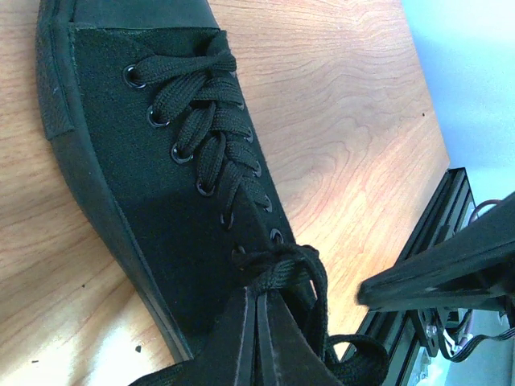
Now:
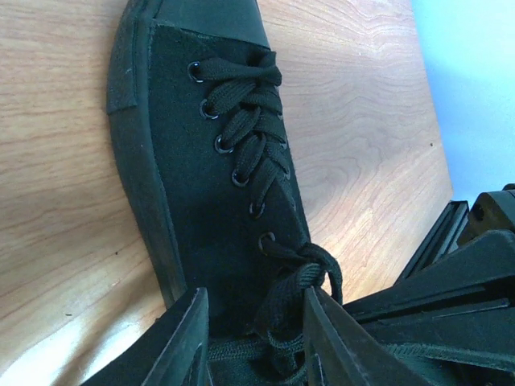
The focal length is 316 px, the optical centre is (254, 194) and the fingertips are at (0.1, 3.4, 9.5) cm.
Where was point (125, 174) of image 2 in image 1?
[81, 200]
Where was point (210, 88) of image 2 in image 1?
[154, 92]
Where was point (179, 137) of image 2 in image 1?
[129, 155]
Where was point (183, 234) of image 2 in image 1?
[155, 258]
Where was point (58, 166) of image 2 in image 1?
[2, 202]
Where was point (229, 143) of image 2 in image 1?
[187, 151]
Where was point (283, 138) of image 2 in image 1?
[248, 133]
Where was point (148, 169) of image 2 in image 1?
[103, 196]
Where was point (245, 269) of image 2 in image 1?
[227, 287]
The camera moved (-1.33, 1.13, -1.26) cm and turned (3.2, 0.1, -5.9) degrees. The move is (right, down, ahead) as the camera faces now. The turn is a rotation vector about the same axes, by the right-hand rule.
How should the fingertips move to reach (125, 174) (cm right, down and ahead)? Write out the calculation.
Same point in image 1: (81, 200)
Lens distortion: small
Without the rotation = (81, 200) rotated by (-3.2, -0.1, 5.9) degrees = (79, 200)
Disparity in x = 79 - 125 = -46 px
Pixels from centre = 79 - 254 = -175 px
Depth = (focal length · move right - pixels from centre · move ahead) / disparity = (316 · (-1.33) - (-175) · (-1.26)) / (-46) = (-420.28 - 220.5) / (-46) = -640.78 / (-46) = 13.9 cm
Right of the camera = (x - centre x) · depth / focal length = (125 - 254) · 13.9 / 316 = -5.7 cm
Down from the camera = (y - centre y) · depth / focal length = (174 - 194) · 13.9 / 316 = -0.9 cm
From the fingertips = (right, down, depth) - fingertips = (-5.7, -0.9, 13.9) - (0.1, 3.4, 9.5) = (-5.8, -4.3, 4.4) cm
Between the fingers? no
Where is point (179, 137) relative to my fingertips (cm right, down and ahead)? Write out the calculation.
Same point in image 1: (129, 155)
Lens distortion: small
Without the rotation = (129, 155) rotated by (-3.2, -0.1, 5.9) degrees = (133, 160)
Disparity in x = 133 - 179 = -46 px
Pixels from centre = 133 - 254 = -121 px
Depth = (focal length · move right - pixels from centre · move ahead) / disparity = (316 · (-1.33) - (-121) · (-1.26)) / (-46) = (-420.28 - 152.46) / (-46) = -572.74 / (-46) = 12.5 cm
Right of the camera = (x - centre x) · depth / focal length = (179 - 254) · 12.5 / 316 = -3.0 cm
Down from the camera = (y - centre y) · depth / focal length = (137 - 194) · 12.5 / 316 = -2.3 cm
From the fingertips = (right, down, depth) - fingertips = (-3.0, -2.3, 12.5) - (0.1, 3.4, 9.5) = (-3.1, -5.7, 3.0) cm
Between the fingers? no
